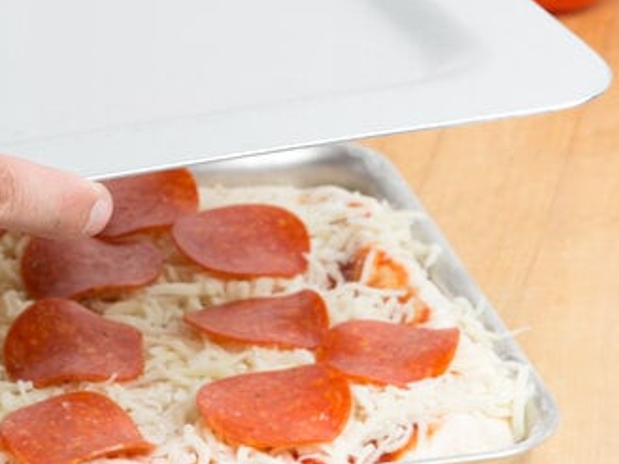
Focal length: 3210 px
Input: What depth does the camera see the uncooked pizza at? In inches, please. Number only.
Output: 42.1
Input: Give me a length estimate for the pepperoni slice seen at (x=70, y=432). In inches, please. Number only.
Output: 1.7
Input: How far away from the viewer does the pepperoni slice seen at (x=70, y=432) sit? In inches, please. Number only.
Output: 39.9
